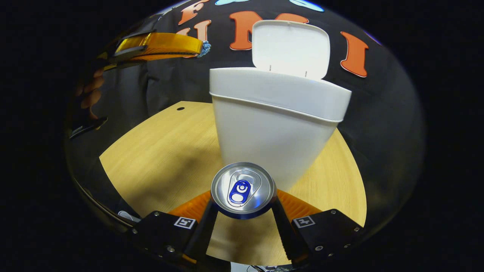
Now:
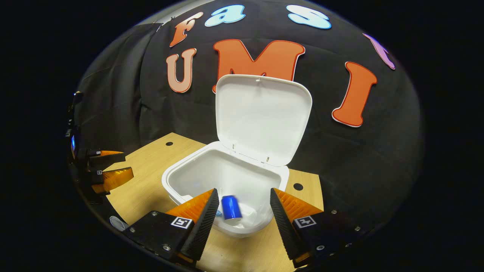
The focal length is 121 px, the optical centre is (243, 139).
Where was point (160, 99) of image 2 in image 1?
[168, 70]
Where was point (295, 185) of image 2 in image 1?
hidden
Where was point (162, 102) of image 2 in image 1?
[170, 72]
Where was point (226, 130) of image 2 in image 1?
[263, 56]
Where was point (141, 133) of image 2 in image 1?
[149, 105]
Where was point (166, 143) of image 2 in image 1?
[177, 109]
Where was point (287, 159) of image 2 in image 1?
[323, 73]
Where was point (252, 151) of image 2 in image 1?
[290, 71]
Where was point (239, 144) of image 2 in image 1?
[276, 66]
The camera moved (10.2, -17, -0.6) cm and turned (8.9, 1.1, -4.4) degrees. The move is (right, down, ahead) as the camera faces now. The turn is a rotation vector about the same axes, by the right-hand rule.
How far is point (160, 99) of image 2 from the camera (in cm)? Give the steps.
In image 1: (168, 70)
Lens distortion: too large to triangulate
Depth by eye ≈ 61.6 cm
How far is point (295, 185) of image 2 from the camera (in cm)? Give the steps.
In image 1: hidden, so can't triangulate
Depth by eye ≈ 50.9 cm
